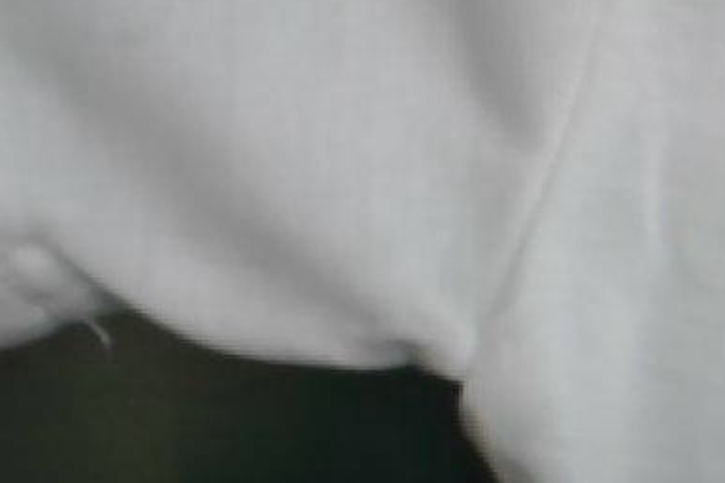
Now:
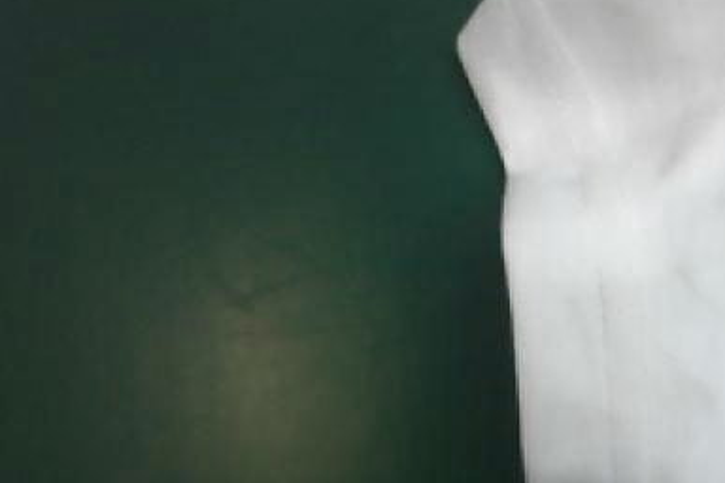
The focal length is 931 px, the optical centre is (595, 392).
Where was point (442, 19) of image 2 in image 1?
out of view
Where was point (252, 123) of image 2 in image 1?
out of view
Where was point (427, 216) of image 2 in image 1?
out of view
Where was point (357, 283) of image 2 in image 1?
out of view
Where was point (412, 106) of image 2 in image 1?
out of view
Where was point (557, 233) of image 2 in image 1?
out of view
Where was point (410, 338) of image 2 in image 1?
out of view
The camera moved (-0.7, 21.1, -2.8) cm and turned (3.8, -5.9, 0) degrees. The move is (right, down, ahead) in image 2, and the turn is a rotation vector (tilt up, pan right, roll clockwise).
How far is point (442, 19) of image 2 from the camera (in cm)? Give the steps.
Same point in image 1: out of view, so can't triangulate
Depth by eye ≈ 17.2 cm
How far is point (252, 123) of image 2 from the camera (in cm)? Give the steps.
Same point in image 1: out of view, so can't triangulate
Depth by eye ≈ 17.6 cm
